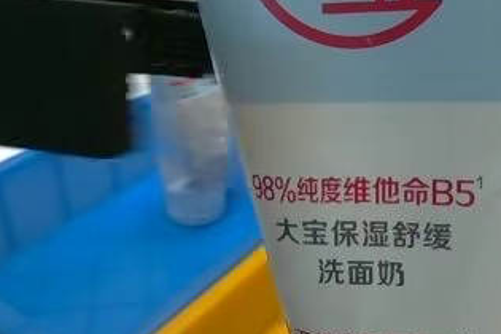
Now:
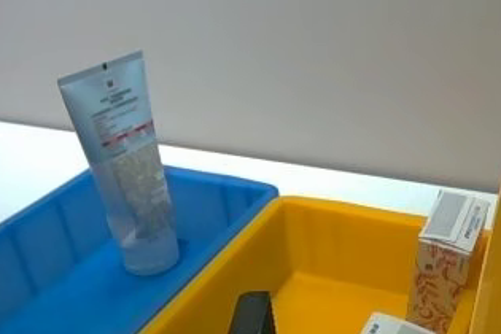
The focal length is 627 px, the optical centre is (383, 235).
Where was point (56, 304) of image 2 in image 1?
[88, 235]
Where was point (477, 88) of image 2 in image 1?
out of view
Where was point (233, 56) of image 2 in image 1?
out of view
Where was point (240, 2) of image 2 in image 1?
out of view
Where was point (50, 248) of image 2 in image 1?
[92, 173]
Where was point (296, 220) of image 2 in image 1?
hidden
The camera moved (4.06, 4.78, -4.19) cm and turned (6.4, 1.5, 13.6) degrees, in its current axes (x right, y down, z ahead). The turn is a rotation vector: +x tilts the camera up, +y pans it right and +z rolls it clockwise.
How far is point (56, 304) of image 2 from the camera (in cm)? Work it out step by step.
Same point in image 1: (88, 235)
Lens distortion: small
Corrected for the turn = (88, 235) rotated by (-6.4, -1.5, -13.6) degrees = (81, 379)
Shift in y = 379 − 304 = 75 px
Pixels from centre = 379 − 235 = 144 px
Depth = (focal length × move down − pixels from centre × move ahead) ÷ shift = (627 × 4.78 − 144 × (-4.19)) ÷ 75 = (2997.06 − (-603.36)) ÷ 75 = 3600.42 ÷ 75 = 48.0 cm
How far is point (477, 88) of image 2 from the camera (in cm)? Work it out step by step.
Same point in image 1: out of view, so can't triangulate
Depth ≈ 57.0 cm
